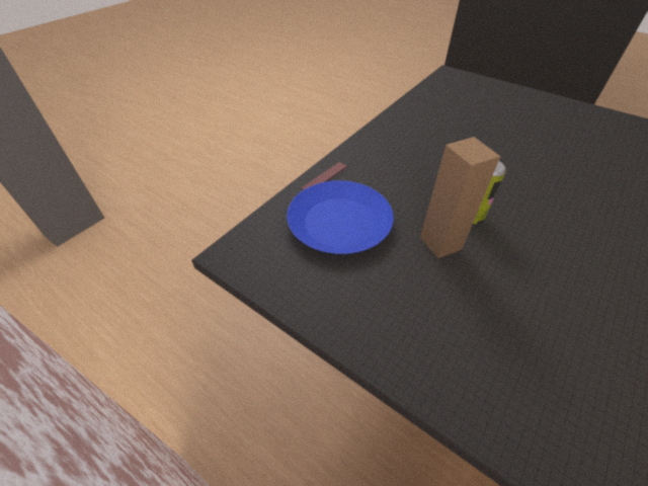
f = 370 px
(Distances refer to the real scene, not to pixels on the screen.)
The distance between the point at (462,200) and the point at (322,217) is 295 millimeters.
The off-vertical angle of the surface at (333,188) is 57°.
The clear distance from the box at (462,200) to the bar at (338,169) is 265 millimeters.
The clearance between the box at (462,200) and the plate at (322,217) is 59 millimeters.
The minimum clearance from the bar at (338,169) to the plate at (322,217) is 19 millimeters.
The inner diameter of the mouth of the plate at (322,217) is 217 millimeters.
